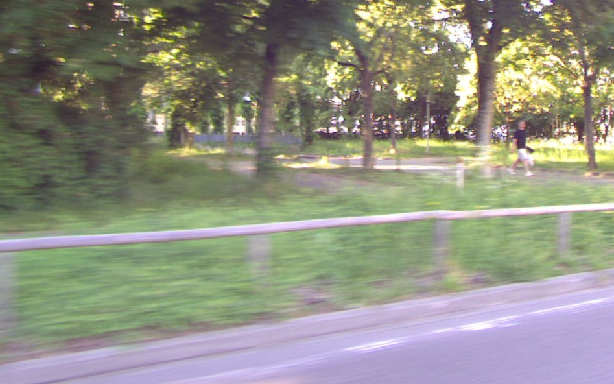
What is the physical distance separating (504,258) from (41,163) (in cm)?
709

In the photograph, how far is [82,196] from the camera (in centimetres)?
1063

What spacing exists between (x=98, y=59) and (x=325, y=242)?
4902 millimetres

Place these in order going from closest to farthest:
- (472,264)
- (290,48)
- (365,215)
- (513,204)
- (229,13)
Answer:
(472,264), (365,215), (513,204), (229,13), (290,48)

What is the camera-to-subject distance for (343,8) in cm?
981

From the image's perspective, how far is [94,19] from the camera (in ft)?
31.9

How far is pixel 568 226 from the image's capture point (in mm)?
8445

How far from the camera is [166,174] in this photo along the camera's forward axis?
54.7ft

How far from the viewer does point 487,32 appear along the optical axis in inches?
596

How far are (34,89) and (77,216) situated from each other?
224 cm

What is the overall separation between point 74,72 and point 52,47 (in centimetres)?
52

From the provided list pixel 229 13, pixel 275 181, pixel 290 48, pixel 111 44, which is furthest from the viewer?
pixel 275 181

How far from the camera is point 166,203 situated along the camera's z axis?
1227 centimetres

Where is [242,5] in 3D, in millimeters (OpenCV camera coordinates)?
(-1126, -3103, 10863)

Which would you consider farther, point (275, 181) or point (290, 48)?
point (275, 181)

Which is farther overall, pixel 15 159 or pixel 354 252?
pixel 15 159

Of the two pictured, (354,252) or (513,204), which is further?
(513,204)

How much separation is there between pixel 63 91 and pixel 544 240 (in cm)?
883

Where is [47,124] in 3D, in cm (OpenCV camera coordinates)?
(-426, -108, 1049)

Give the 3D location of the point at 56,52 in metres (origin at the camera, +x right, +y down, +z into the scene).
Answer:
(-3.82, -2.05, 9.68)

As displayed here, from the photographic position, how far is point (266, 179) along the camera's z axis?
12805mm

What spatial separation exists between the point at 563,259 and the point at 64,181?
25.0 ft

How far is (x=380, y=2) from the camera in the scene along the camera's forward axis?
12785 millimetres
